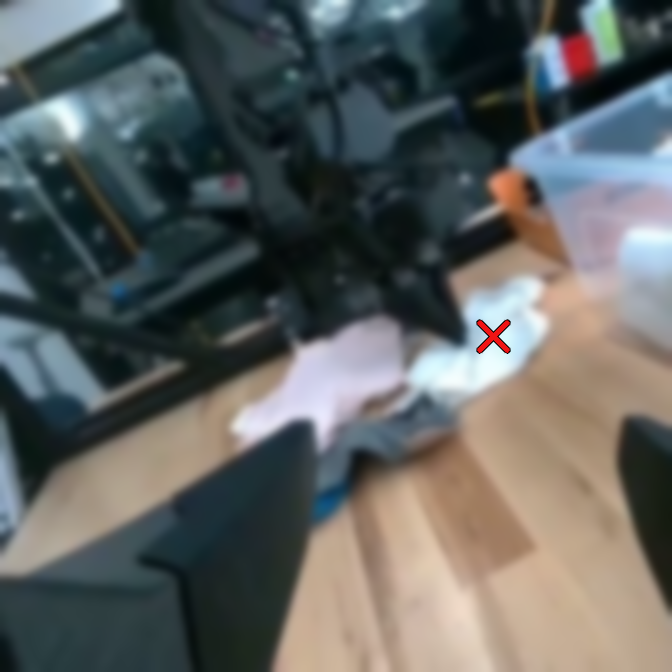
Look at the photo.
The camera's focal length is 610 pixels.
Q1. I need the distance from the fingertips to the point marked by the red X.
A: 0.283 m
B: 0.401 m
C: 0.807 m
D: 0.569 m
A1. B

